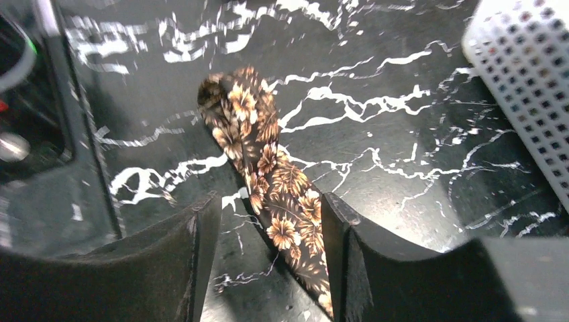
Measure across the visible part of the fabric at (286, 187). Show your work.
True size ≈ 4.8 cm
Edges: (251, 206), (306, 177)
Size in the image = √((306 - 251)² + (206 - 177)²) = 62 px
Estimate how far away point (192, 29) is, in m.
0.27
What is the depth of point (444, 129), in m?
0.26
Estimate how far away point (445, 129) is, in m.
0.26
